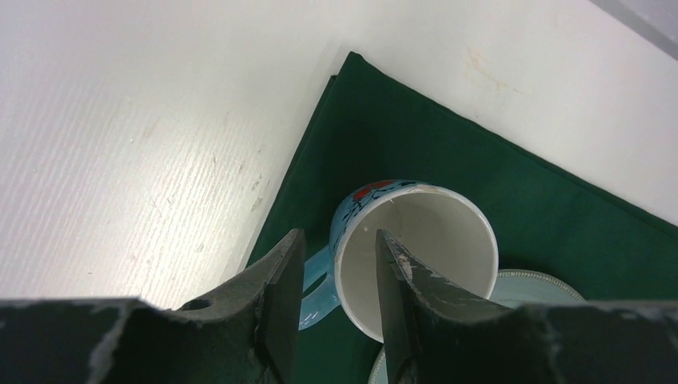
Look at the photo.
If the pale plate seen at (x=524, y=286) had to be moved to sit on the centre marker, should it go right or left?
left
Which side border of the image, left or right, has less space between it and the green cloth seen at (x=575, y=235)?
right
